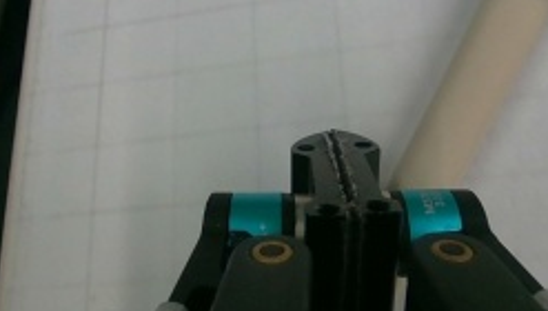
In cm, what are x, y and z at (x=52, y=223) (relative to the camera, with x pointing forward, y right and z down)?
(13.6, -6.2, 1.9)

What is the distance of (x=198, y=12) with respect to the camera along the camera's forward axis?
5.73 inches

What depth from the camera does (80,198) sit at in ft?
0.447

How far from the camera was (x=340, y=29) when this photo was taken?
0.134m

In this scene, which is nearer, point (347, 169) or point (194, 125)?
point (347, 169)

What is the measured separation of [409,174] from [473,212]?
2.2cm

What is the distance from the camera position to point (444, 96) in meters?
0.117

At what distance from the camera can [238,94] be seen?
13.5cm

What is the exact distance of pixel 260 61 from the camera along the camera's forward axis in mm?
136

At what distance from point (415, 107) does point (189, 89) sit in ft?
0.206

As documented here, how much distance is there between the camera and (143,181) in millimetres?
134

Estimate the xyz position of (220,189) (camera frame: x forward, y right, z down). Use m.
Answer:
(0.128, -0.014, 0.009)

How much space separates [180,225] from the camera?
12.8 centimetres

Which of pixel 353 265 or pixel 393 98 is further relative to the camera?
pixel 393 98

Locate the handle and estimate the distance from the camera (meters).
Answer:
(498, 34), 0.118 meters

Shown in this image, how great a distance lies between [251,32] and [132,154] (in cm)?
4.9

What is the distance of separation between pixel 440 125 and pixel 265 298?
0.061 metres

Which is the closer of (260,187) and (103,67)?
(260,187)
